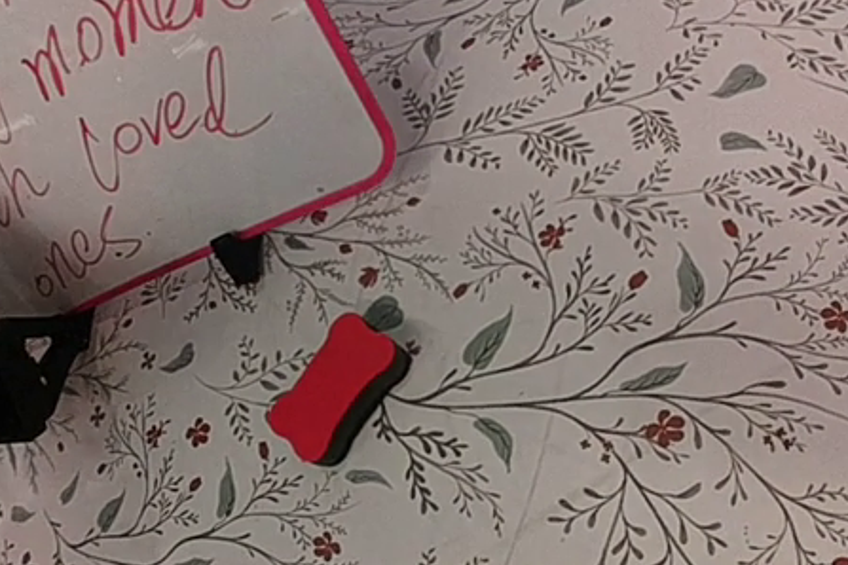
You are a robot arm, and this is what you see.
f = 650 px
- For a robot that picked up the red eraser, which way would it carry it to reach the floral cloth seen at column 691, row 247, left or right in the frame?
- Right.
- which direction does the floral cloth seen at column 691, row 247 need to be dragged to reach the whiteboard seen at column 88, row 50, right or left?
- Left.
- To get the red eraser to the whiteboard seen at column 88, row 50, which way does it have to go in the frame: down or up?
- Up.
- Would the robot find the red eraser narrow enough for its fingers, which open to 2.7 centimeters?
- No.
